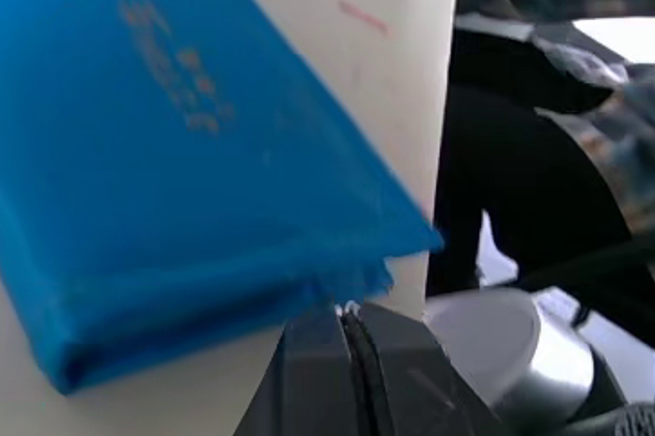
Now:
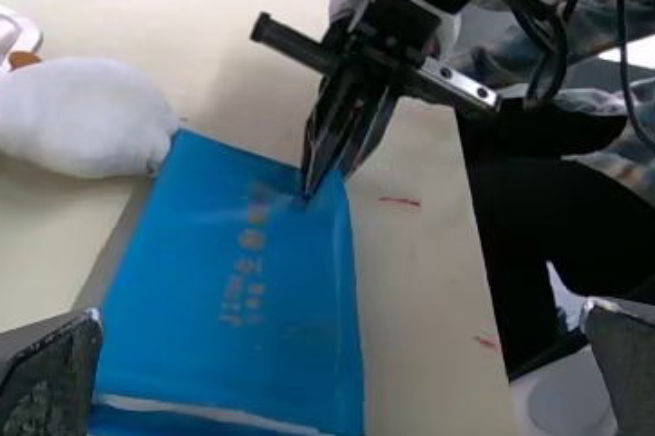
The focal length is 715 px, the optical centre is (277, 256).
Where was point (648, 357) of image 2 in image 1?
on the gripper
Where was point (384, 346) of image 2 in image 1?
hidden
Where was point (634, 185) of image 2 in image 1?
[597, 159]
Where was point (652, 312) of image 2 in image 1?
on the gripper
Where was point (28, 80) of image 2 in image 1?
out of view
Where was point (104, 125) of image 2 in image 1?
out of view
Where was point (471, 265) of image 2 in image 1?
[427, 112]
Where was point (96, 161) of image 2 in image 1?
out of view
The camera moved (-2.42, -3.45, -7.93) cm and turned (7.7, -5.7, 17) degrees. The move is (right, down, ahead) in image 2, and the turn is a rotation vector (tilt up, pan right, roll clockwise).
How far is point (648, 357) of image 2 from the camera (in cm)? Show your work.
In image 1: it moves with the camera, so can't triangulate
Depth by eye ≈ 8.5 cm
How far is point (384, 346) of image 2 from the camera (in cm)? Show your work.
In image 1: hidden, so can't triangulate
Depth by eye ≈ 25.8 cm
